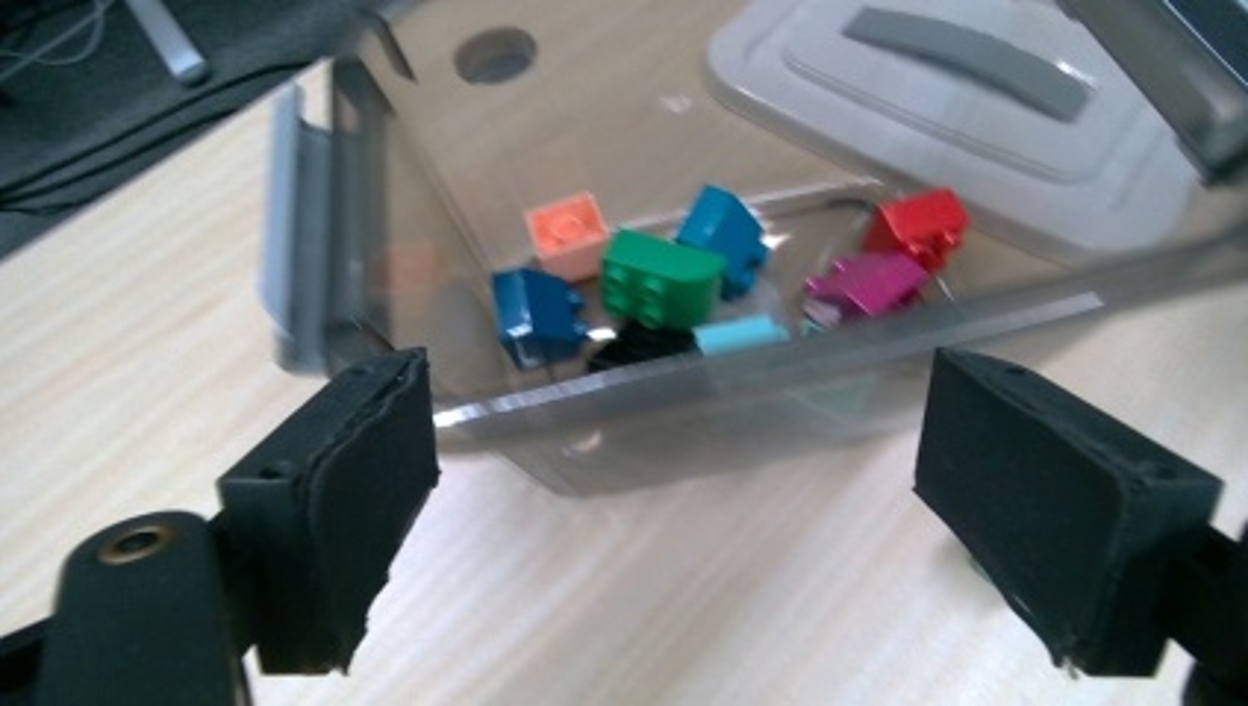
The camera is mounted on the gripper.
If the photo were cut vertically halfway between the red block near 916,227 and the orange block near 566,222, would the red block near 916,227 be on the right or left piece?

right

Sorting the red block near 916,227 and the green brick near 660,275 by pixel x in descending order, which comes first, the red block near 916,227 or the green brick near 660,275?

the red block

